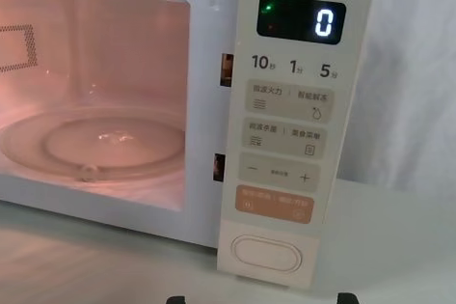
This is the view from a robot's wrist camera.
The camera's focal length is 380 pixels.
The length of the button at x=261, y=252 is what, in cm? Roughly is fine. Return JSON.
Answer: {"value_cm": 6}
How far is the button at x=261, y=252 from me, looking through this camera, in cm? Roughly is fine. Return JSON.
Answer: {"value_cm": 31}
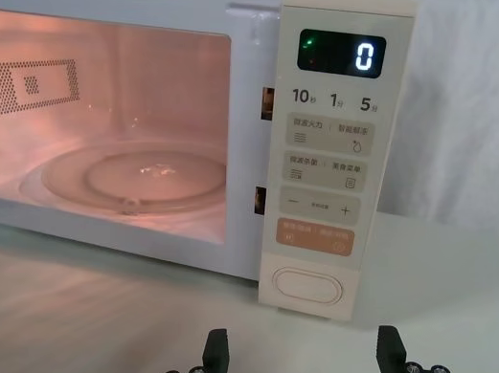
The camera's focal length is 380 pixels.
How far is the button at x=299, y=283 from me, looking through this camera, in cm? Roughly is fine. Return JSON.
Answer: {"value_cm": 31}
